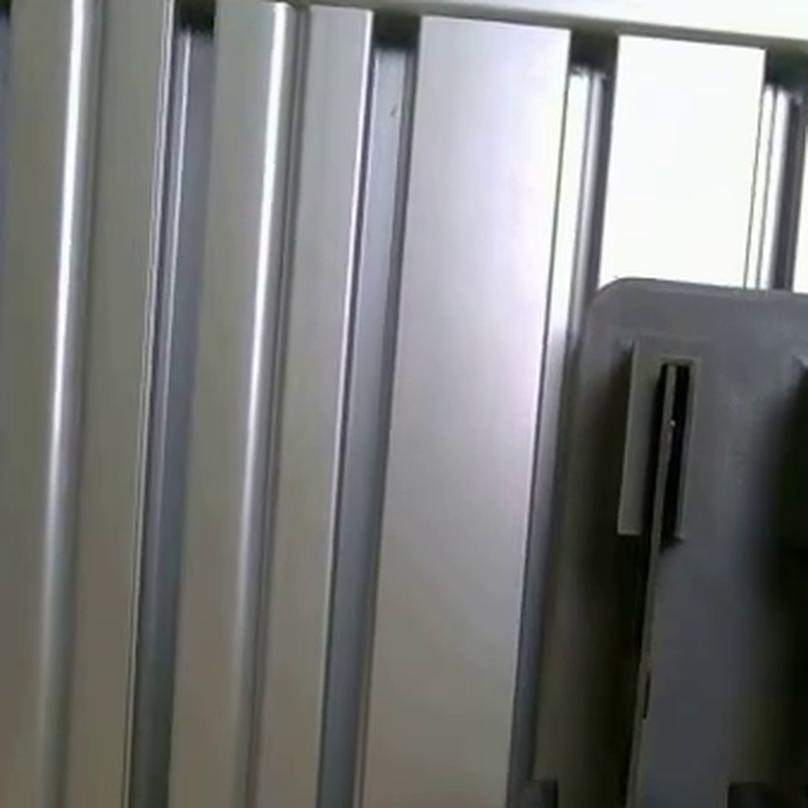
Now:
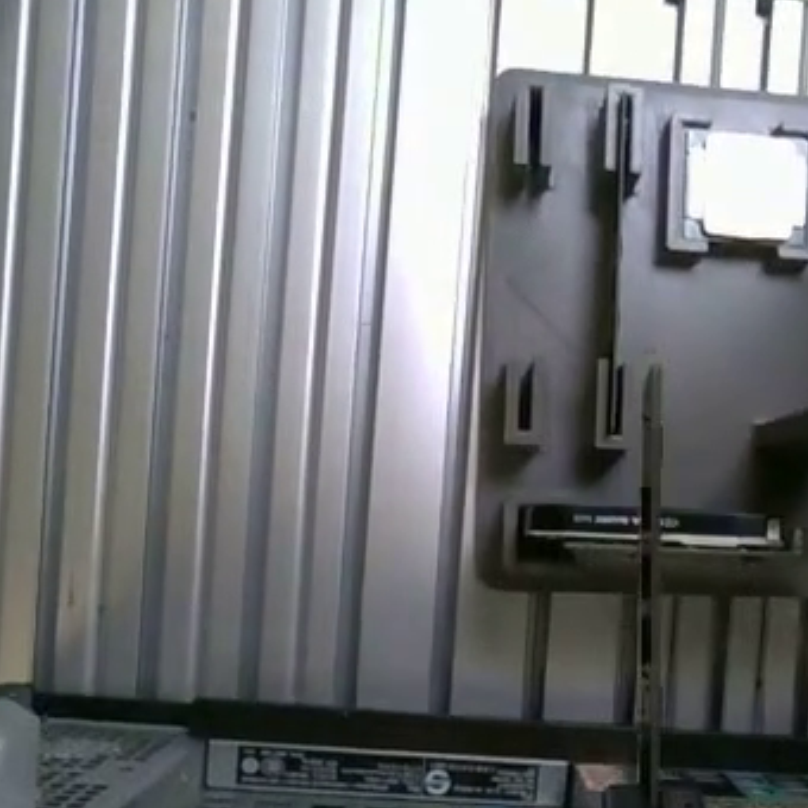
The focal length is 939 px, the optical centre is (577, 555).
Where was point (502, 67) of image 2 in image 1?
[608, 275]
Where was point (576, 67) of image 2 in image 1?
[761, 275]
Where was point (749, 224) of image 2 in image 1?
out of view
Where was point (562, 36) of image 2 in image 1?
[734, 204]
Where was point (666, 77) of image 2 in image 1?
out of view
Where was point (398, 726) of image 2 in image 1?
out of view
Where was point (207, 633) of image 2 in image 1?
out of view
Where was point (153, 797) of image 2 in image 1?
out of view
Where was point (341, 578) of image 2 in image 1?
out of view
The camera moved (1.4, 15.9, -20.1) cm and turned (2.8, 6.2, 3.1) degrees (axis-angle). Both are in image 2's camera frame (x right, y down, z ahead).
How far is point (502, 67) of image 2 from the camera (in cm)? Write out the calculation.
Same point in image 1: (608, 275)
Lens distortion: small
Corrected for the turn = (608, 275) rotated by (-2.8, -6.2, -3.1) degrees = (493, 325)
Shift in y = 325 − 67 = 258 px
Pixels from centre = 325 − 555 = -230 px
Depth = (focal length × move down − pixels from centre × move ahead) ÷ shift = (939 × 15.9 − (-230) × (-20.1)) ÷ 258 = (14930.1 − 4623) ÷ 258 = 10307.1 ÷ 258 = 40.0 cm
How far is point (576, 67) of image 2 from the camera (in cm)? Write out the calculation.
Same point in image 1: (761, 275)
Lens distortion: small
Corrected for the turn = (761, 275) rotated by (-2.8, -6.2, -3.1) degrees = (642, 321)
Shift in y = 321 − 67 = 254 px
Pixels from centre = 321 − 555 = -234 px
Depth = (focal length × move down − pixels from centre × move ahead) ÷ shift = (939 × 15.9 − (-234) × (-20.1)) ÷ 254 = (14930.1 − 4703.4) ÷ 254 = 10226.7 ÷ 254 = 40.3 cm
